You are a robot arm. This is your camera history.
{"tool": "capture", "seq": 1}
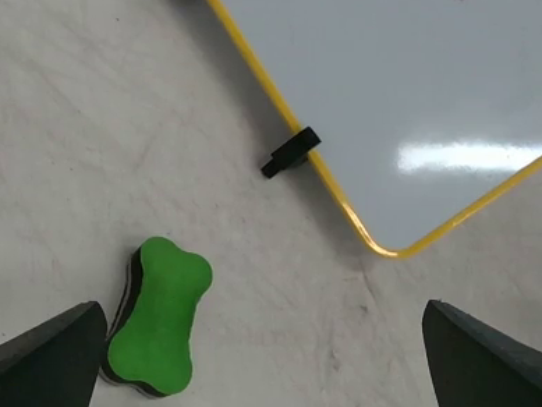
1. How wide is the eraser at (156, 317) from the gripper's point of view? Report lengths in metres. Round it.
0.03
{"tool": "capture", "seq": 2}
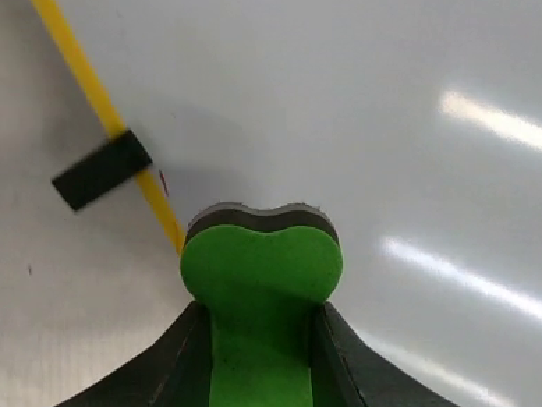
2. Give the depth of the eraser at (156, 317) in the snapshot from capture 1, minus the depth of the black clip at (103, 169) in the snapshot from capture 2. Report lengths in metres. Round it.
0.06
